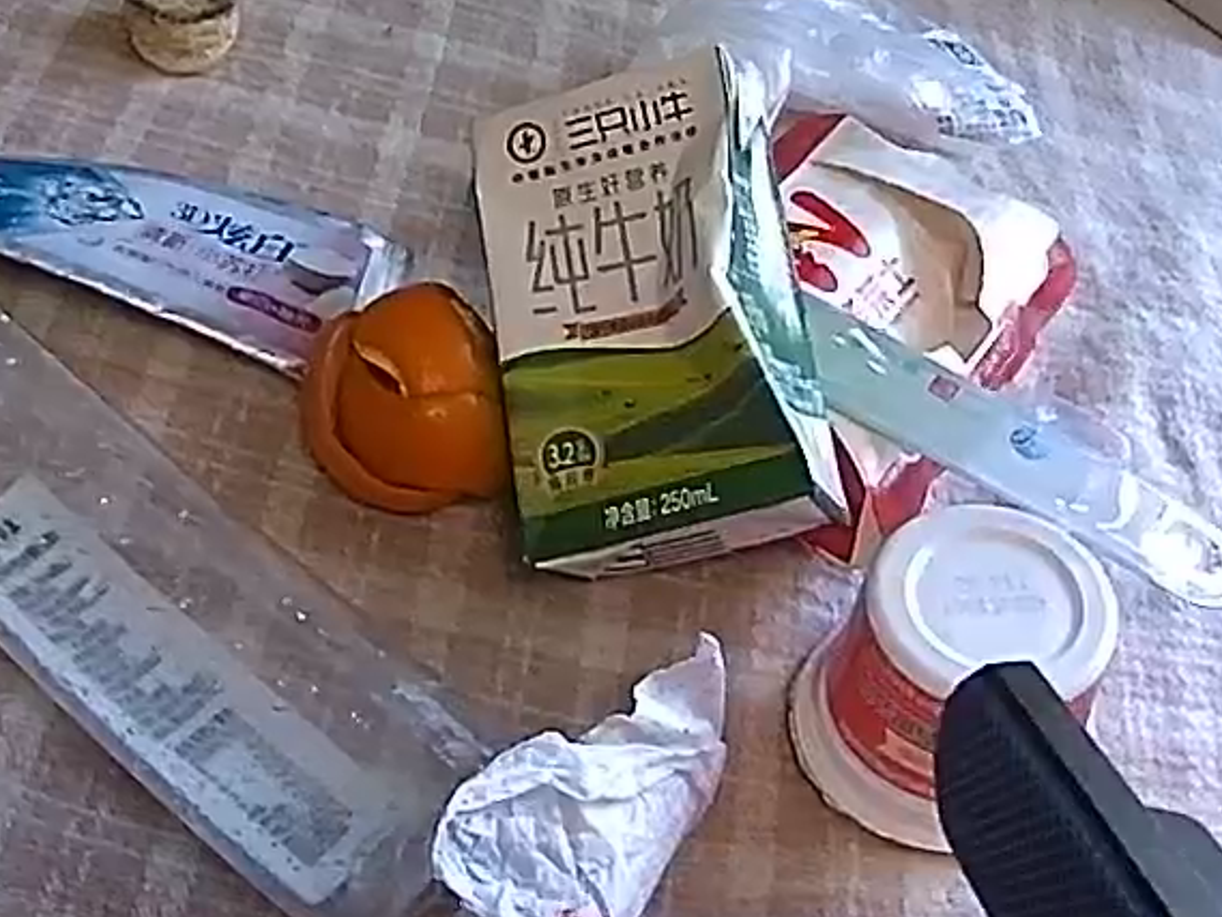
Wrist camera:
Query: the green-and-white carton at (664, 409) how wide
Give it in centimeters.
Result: 6
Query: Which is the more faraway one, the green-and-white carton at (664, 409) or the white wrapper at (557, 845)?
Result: green-and-white carton
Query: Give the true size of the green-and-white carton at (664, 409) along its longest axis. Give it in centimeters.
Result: 11
